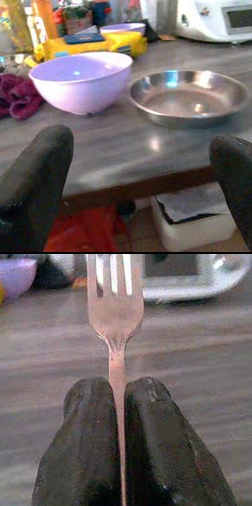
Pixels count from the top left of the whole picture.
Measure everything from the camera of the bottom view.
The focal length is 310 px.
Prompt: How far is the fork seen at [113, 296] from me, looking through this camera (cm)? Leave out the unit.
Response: 12.5

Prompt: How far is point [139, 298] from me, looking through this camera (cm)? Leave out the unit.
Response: 12.6

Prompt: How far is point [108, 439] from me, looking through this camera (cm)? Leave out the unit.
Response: 6.8

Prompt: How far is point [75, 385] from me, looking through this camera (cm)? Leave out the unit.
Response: 9.4

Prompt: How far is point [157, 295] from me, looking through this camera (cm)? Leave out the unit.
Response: 51.6

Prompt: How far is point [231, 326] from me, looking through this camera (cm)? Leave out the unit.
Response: 44.5

